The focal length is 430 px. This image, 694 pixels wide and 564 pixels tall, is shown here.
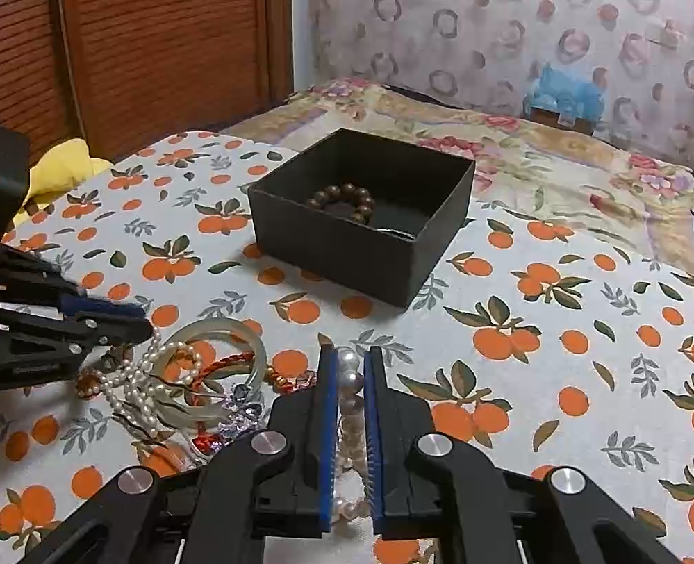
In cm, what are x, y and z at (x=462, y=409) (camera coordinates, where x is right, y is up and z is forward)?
(6.3, -7.1, 22.4)

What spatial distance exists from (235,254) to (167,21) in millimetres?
949

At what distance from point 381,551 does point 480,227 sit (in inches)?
10.51

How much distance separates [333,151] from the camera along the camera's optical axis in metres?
0.367

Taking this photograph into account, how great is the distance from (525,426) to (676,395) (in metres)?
0.117

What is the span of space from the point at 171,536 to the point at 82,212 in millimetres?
413

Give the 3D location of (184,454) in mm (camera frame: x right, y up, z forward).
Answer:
(-86, -92, 203)

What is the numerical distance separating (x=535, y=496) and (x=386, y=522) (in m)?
0.029

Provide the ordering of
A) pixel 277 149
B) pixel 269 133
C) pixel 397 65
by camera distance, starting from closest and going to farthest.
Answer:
pixel 277 149
pixel 269 133
pixel 397 65

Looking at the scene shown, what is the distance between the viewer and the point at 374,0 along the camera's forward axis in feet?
6.087

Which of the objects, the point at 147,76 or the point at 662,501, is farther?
the point at 147,76

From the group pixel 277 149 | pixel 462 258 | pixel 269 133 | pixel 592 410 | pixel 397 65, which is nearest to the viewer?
pixel 592 410

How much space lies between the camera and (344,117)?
1287 millimetres

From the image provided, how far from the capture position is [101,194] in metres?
0.408

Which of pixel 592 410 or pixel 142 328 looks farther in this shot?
pixel 142 328

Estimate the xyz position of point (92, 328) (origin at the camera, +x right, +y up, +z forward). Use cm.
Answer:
(-14.5, -2.9, 21.3)

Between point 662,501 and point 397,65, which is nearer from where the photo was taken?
point 662,501

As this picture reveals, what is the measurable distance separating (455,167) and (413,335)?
14.9 cm

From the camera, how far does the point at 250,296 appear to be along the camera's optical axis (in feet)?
0.957

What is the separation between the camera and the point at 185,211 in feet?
1.232

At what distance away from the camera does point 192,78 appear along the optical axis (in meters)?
1.063

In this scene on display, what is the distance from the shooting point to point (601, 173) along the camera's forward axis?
3.520ft

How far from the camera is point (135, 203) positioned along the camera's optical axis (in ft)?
1.280
